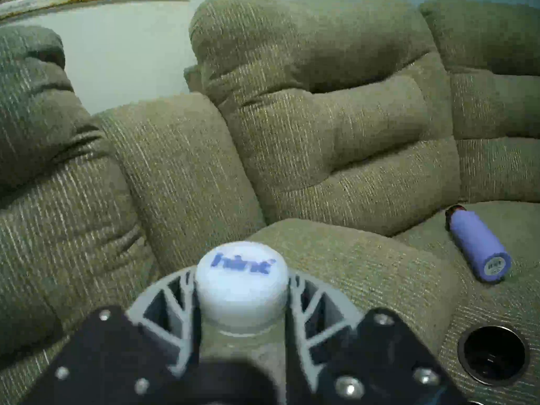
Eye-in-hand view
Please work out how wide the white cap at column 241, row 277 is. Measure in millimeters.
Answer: 36 millimetres
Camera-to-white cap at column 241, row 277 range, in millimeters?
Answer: 100 millimetres
